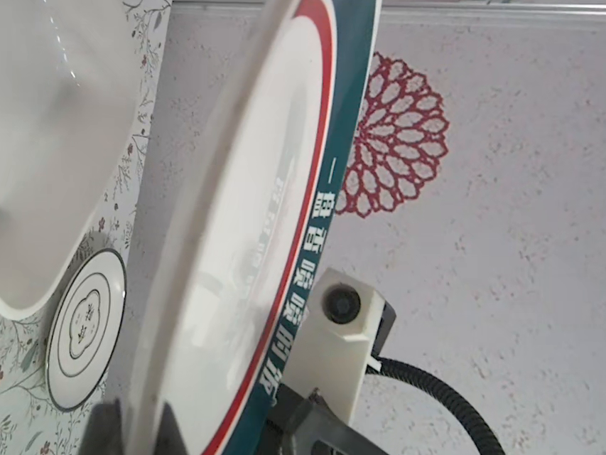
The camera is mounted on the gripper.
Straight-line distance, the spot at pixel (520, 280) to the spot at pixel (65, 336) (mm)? 533 millimeters
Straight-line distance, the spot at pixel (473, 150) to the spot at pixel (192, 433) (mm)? 607 millimeters
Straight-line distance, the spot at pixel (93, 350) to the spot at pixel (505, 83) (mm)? 591 millimeters
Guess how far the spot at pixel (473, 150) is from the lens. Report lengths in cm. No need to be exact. 69 centimeters
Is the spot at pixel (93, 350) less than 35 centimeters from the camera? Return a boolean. false
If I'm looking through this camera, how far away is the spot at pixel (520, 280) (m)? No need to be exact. 0.69 meters
